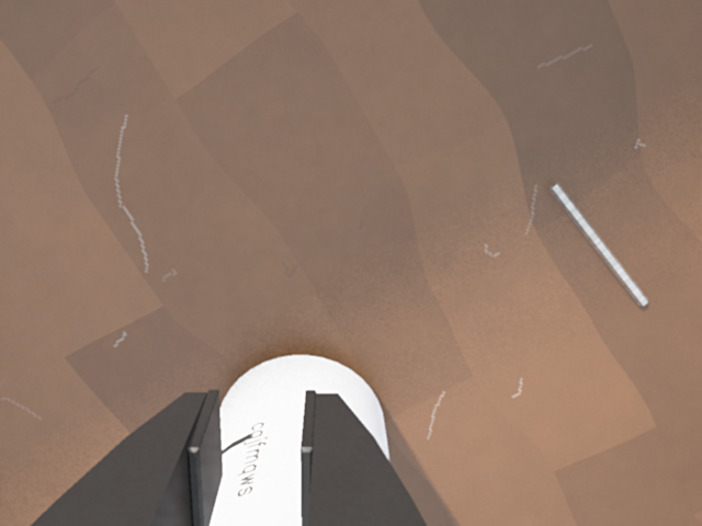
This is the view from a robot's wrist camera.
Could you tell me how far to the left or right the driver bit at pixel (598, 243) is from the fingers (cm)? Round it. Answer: right by 9 centimeters
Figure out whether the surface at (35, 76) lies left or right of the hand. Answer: left
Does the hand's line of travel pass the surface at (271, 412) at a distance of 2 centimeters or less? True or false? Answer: false
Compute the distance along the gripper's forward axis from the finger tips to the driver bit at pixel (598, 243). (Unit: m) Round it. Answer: roughly 0.10 meters
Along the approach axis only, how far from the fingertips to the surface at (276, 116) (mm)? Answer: roughly 106 millimeters
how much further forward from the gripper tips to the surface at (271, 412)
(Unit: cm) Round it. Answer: roughly 7 centimeters
